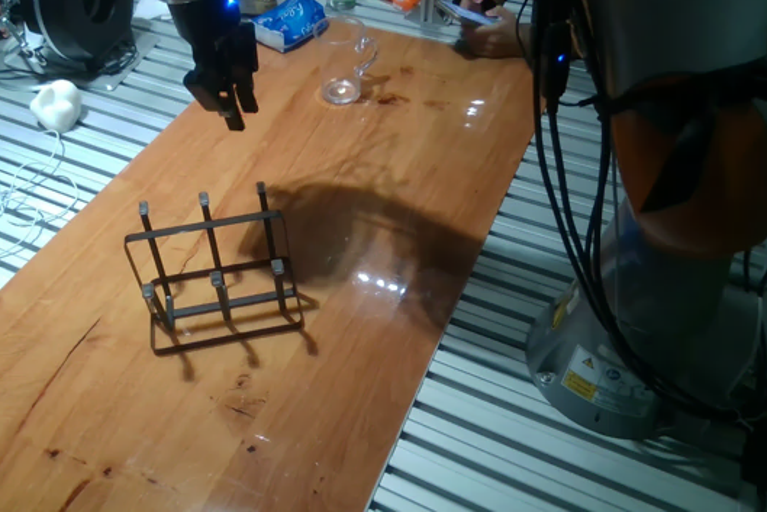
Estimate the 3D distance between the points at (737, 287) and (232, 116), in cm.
57.5
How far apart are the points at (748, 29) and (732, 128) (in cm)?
6.6
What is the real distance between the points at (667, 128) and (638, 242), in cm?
10.1
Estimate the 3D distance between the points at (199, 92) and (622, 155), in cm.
45.9
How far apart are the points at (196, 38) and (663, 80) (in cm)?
47.5
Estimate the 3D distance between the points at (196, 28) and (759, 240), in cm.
56.7
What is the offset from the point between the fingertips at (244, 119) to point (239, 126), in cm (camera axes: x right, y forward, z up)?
-0.2, -2.4, -1.4
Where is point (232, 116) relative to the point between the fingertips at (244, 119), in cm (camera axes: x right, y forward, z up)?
-0.9, -3.7, -0.4
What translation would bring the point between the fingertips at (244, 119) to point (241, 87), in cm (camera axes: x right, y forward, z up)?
-0.2, -1.0, 3.8
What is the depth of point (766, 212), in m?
0.483
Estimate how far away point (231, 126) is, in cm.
81.9
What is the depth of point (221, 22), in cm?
72.5
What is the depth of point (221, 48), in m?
0.763
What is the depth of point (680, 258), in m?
0.520
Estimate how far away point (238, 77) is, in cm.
83.0
